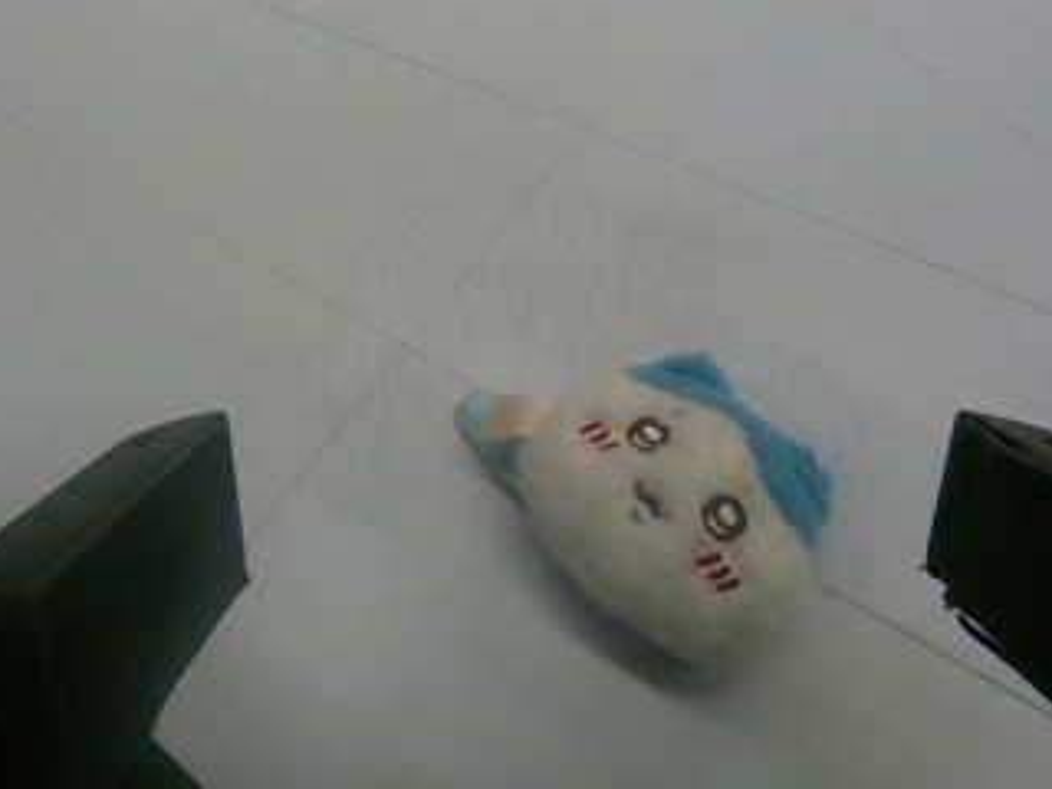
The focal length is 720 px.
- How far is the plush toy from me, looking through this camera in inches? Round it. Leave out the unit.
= 5
